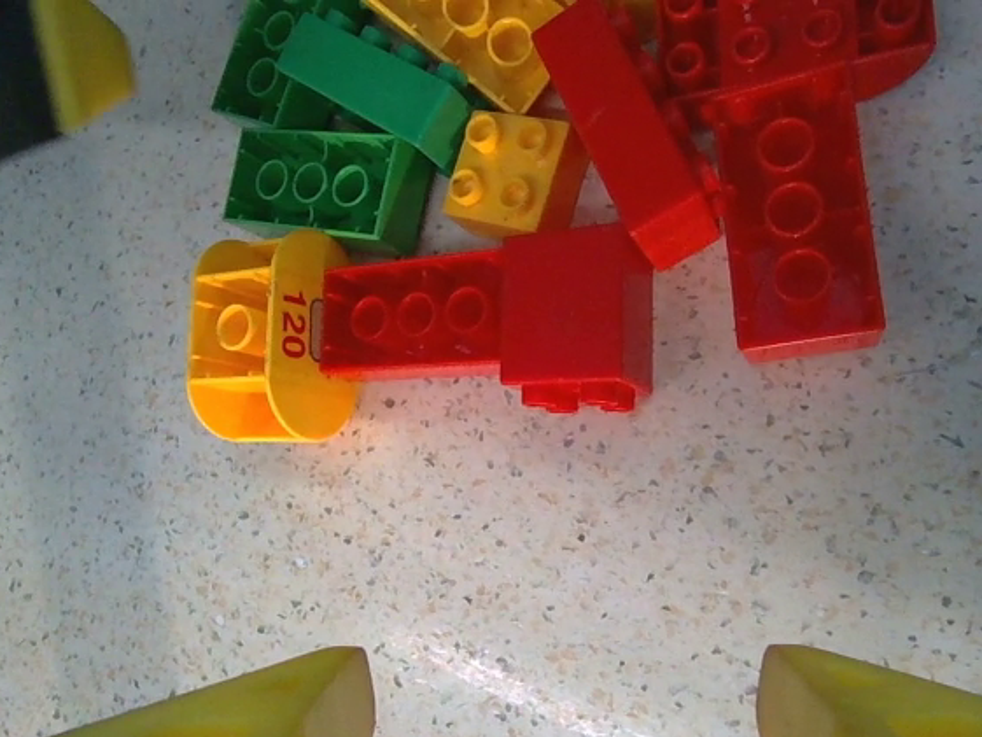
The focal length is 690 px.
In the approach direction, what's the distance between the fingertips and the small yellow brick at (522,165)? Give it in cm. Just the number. 13.2
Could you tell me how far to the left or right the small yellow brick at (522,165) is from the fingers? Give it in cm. 1.1 to the left
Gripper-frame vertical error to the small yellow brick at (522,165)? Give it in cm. 5.4 up
